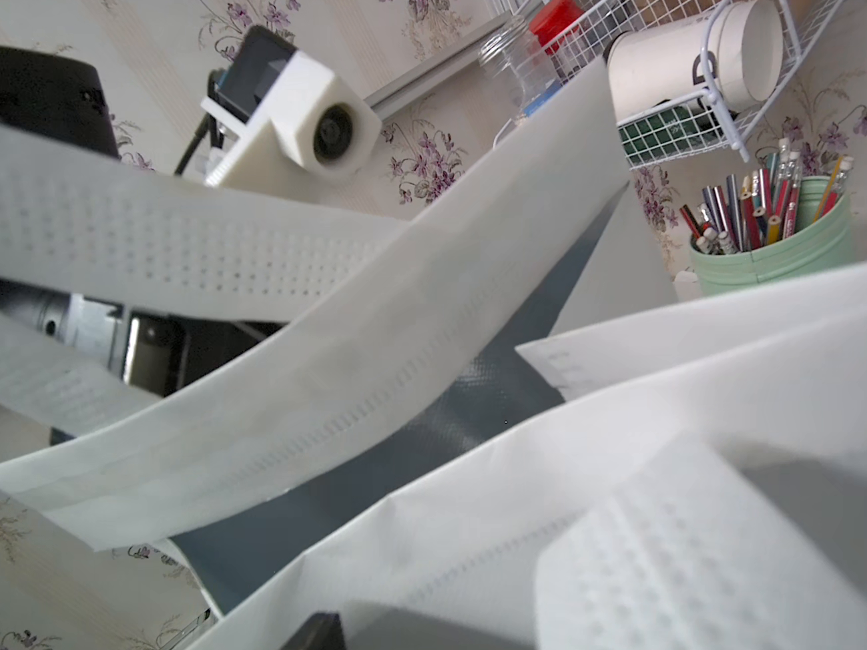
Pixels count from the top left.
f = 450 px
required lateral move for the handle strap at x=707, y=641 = right
